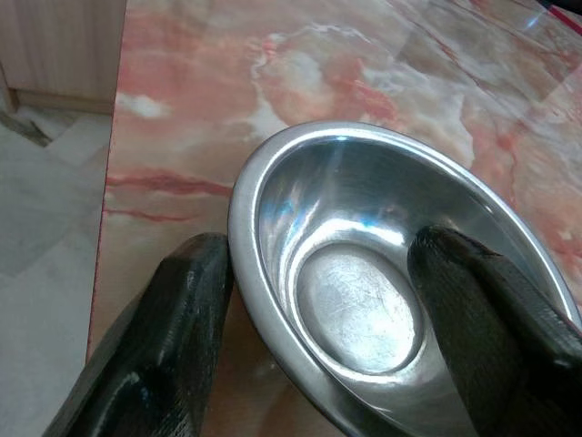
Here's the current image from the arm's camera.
### Compute the depth of the spot at pixel (185, 95) in camera coordinates.
19.0 cm.

### Compute the depth of the spot at pixel (167, 228) in camera coordinates.
13.8 cm.

### Compute the depth of the spot at pixel (41, 260) in camera coordinates.
83.2 cm.

### Compute the depth of the spot at pixel (211, 114) in camera coordinates.
18.8 cm.

### Compute the depth of the spot at pixel (372, 137) in camera coordinates.
14.0 cm.

### Compute the depth of the spot at pixel (316, 301) in camera coordinates.
13.6 cm.

### how far away is the spot at pixel (155, 183) from the camera in this shot
14.9 cm.

